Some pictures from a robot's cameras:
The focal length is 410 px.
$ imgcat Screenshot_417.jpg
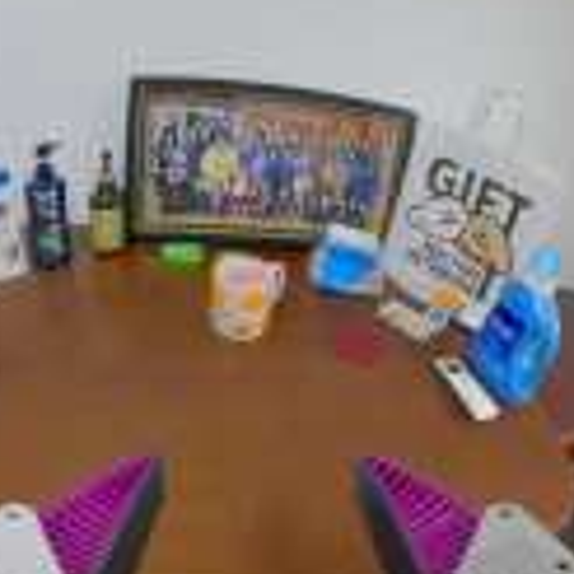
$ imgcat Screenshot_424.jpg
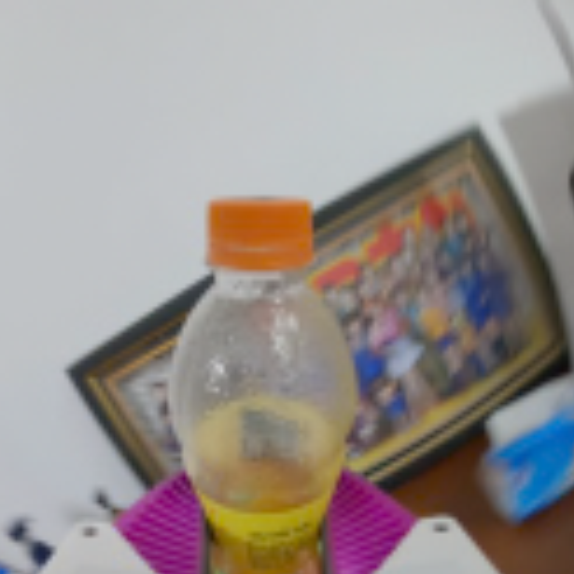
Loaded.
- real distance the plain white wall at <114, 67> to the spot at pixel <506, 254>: 0.58 m
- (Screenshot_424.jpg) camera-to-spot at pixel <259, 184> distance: 0.50 m
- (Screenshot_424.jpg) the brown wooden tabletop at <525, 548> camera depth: 0.28 m
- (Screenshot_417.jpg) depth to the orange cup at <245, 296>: 0.58 m
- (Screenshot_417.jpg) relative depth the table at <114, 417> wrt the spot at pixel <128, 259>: -0.33 m
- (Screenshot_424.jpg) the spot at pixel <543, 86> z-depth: 0.50 m
